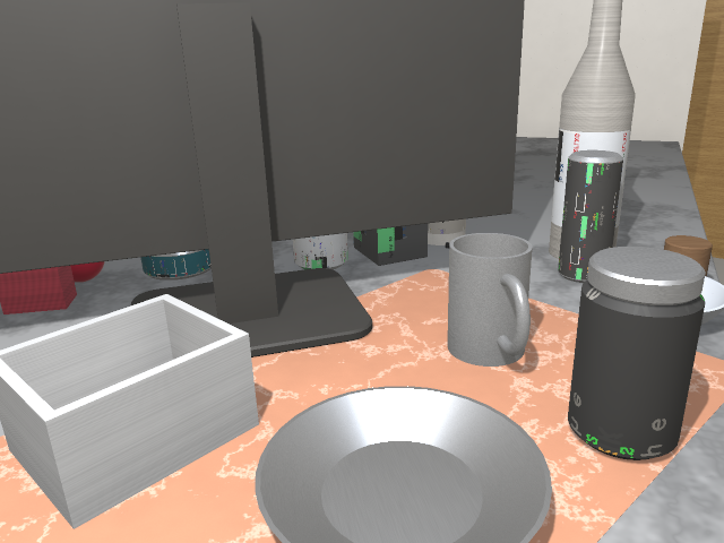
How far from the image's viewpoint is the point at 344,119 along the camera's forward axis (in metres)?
0.544

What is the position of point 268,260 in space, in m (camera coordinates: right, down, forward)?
(-0.085, -0.010, 0.541)

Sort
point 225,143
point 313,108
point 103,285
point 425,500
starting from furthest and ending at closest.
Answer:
1. point 103,285
2. point 313,108
3. point 225,143
4. point 425,500

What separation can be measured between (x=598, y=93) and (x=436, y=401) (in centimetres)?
40.5

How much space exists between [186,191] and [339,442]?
26.9 cm

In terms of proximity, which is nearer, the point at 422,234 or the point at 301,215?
the point at 301,215

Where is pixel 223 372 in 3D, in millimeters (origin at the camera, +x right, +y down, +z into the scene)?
(-90, 65, 386)

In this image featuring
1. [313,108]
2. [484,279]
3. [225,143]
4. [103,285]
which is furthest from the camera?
[103,285]

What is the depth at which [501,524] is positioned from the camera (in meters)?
0.311

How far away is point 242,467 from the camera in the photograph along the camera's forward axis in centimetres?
37.8

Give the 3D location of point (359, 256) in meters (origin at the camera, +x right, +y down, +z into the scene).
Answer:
(-0.004, -0.019, 0.743)

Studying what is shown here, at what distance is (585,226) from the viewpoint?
0.615 meters

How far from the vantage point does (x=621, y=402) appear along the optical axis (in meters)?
0.355

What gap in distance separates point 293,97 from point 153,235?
0.572 feet

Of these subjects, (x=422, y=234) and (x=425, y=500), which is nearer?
(x=425, y=500)

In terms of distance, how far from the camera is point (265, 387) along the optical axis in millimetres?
465

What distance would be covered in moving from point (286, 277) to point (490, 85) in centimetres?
28.9

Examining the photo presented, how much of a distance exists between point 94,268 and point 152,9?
31.8 cm

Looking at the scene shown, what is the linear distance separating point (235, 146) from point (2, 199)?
7.62 inches

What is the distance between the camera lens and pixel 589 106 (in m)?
0.634

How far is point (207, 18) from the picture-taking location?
0.461m

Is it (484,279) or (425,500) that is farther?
(484,279)

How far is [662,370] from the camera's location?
0.342 meters
